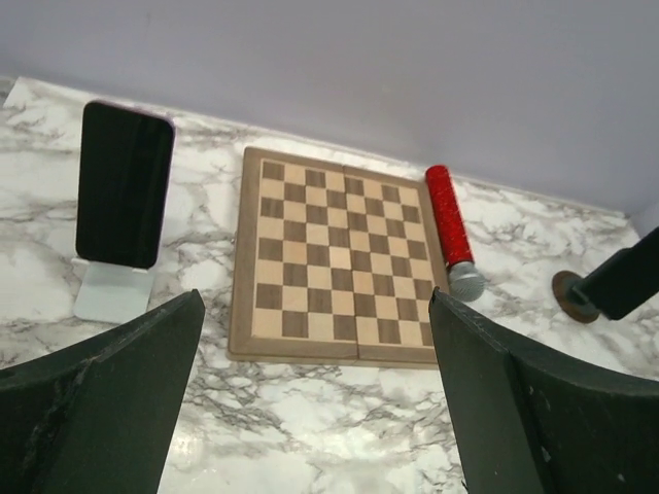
- If claim one is that the phone is narrower than the wooden chessboard at [340, 262] and claim two is that the phone is wider than the wooden chessboard at [340, 262], which is mistaken, claim one or claim two?
- claim two
- Which one is the better candidate to be covered up by placing the other over it, the wooden chessboard at [340, 262] or the phone?
- the phone
- If the two objects were actually the same size, which would look smaller in the image, the red microphone or the phone?
- the red microphone
- If the photo were flipped vertically, which side would the red microphone be on, left or right?
- right
- If a detector's box for the red microphone landed squarely on the phone, is the box displaced to the right or left of where it belongs?
- left
